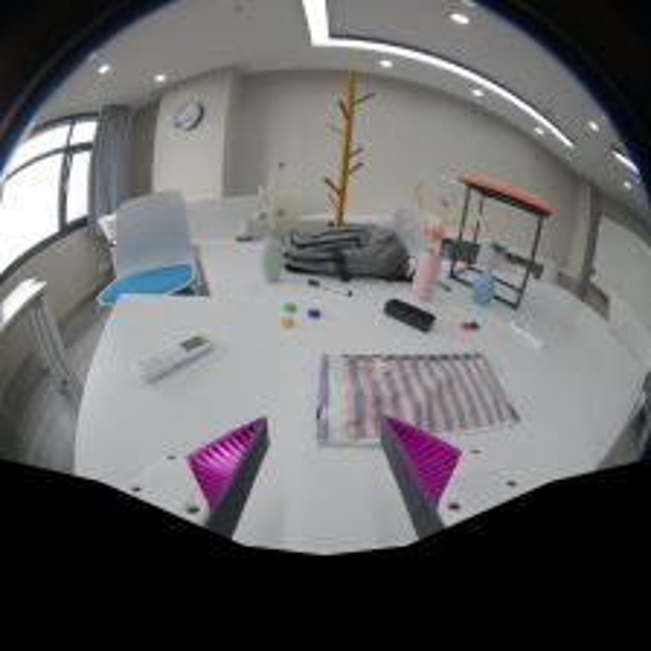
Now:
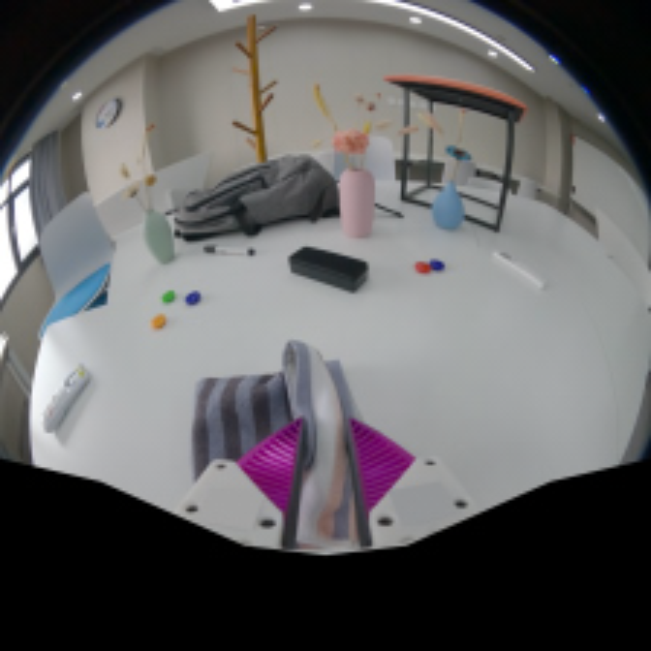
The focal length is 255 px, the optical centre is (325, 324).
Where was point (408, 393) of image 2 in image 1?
[461, 386]
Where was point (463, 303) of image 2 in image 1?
[489, 350]
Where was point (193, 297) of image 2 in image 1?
[314, 313]
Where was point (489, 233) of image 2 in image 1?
[510, 310]
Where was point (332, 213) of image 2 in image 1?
[402, 279]
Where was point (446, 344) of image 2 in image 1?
[479, 368]
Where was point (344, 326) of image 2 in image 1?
[423, 350]
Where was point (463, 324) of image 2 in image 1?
[488, 360]
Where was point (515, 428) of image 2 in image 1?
[518, 413]
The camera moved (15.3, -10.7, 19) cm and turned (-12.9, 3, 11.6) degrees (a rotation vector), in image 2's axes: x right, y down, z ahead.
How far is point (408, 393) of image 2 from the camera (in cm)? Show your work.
In image 1: (461, 386)
Lens distortion: too large to triangulate
Estimated depth ~ 25.8 cm
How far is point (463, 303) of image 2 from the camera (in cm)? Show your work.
In image 1: (489, 350)
Lens distortion: too large to triangulate
Estimated depth ~ 36.3 cm
